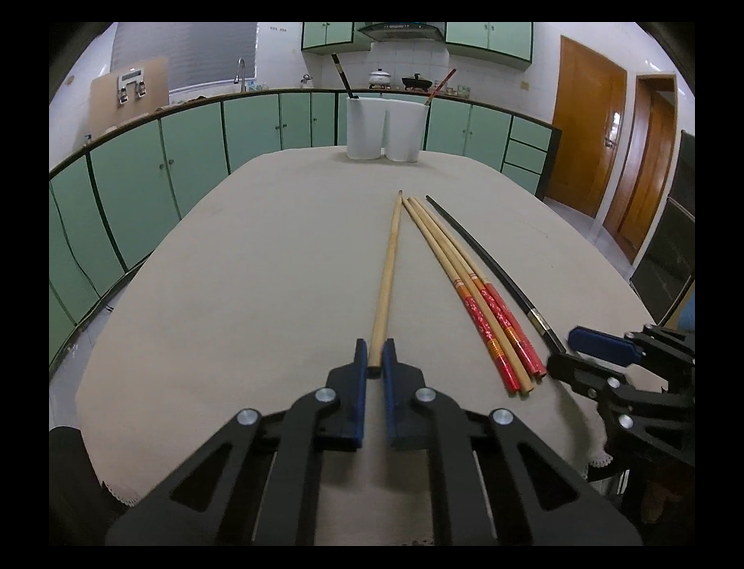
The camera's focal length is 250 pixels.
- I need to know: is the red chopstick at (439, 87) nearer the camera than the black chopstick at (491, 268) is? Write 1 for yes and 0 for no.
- 0
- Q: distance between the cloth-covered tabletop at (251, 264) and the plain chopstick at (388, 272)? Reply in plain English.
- roughly 0.107 meters
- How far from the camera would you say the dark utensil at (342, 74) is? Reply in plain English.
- 0.306 meters or so.
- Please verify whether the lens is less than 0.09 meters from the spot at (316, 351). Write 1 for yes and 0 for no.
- 0
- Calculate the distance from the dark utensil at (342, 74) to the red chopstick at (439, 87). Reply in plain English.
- Looks like 0.168 meters.
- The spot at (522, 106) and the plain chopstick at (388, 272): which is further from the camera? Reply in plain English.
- My answer is the spot at (522, 106).
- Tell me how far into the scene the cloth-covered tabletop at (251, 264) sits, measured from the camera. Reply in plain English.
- It's 0.182 meters away.
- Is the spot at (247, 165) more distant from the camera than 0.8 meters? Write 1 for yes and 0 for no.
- 0
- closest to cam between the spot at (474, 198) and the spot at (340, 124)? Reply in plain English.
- Closer: the spot at (474, 198)
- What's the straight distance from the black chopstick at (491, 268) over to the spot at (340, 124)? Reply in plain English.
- They're about 2.597 meters apart.
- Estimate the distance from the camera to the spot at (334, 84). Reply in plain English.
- The spot at (334, 84) sits about 2.302 meters away.
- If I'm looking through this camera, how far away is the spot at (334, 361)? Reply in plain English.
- 0.124 meters or so.
